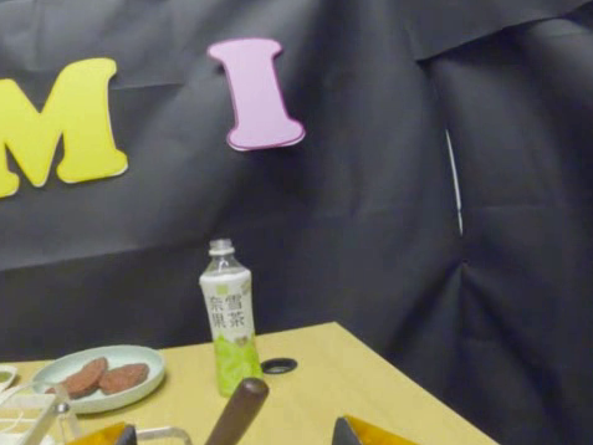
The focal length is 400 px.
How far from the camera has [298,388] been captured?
458 millimetres

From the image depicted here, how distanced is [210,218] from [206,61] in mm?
404

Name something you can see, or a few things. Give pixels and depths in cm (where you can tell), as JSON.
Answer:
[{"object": "brown-handled spoon", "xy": [224, 440]}, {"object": "green tea bottle", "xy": [230, 320], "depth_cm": 43.7}]

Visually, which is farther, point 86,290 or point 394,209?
point 394,209

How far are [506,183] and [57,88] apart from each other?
37.68 inches

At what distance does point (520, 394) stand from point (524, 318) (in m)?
0.194

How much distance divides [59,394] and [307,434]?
248mm

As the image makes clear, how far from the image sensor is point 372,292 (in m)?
0.856

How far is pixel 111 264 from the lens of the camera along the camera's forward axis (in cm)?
71.4

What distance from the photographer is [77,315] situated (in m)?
0.685

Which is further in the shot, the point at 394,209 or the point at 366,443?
the point at 394,209

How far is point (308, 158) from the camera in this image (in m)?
0.851

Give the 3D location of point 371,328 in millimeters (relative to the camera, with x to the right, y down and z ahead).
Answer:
(171, 264, 851)

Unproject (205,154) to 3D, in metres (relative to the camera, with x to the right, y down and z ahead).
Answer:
(-0.177, -0.159, 0.783)

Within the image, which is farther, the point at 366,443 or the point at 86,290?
the point at 86,290

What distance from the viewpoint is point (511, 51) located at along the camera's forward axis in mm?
656

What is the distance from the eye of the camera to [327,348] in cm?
58.5

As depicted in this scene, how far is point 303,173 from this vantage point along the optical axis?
84.6cm
